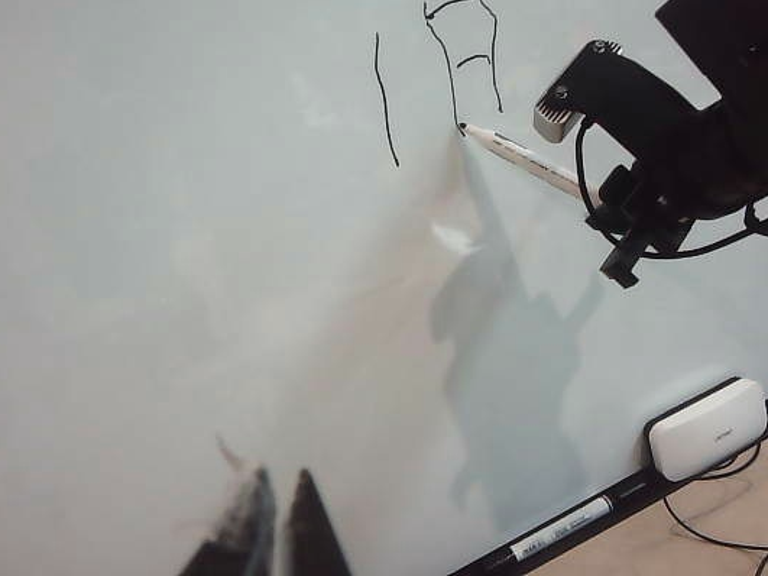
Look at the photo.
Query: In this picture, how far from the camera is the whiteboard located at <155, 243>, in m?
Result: That's 0.480 meters.
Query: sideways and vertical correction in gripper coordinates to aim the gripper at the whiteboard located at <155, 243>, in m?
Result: It's 0.132 meters to the left and 0.162 meters down.
